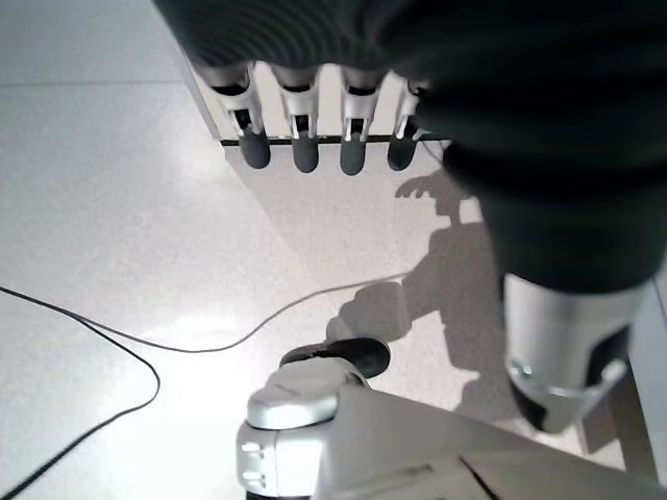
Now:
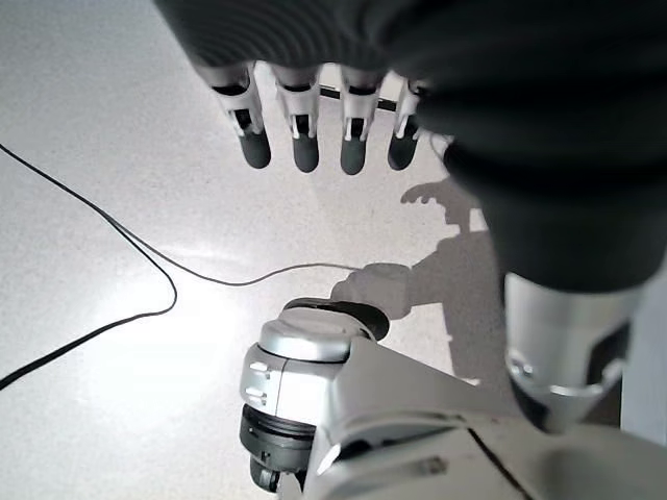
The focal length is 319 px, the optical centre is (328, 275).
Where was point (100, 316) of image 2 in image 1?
[92, 422]
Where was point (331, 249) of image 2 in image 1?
[314, 290]
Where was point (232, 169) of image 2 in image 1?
[198, 236]
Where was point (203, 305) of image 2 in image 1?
[198, 383]
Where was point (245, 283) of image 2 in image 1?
[235, 349]
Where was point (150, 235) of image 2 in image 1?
[129, 325]
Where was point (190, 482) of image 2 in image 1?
out of view
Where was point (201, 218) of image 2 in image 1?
[177, 294]
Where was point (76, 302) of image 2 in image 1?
[68, 413]
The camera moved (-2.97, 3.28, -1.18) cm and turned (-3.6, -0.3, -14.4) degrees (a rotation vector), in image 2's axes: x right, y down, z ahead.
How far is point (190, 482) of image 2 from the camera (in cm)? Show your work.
Same point in image 1: out of view, so can't triangulate
Depth by eye ≈ 50.7 cm
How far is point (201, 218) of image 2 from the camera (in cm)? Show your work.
Same point in image 1: (177, 294)
Lens distortion: small
Corrected for the turn = (177, 294) rotated by (3.6, 0.3, 14.4) degrees = (181, 236)
Shift in x = 181 - 201 = -20 px
Pixels from centre = 181 - 328 = -147 px
Depth = (focal length * move right - pixels from centre * move ahead) / shift = (319 * (-2.97) - (-147) * (-1.18)) / (-20) = (-947.43 - 173.46) / (-20) = -1120.89 / (-20) = 56.0 cm
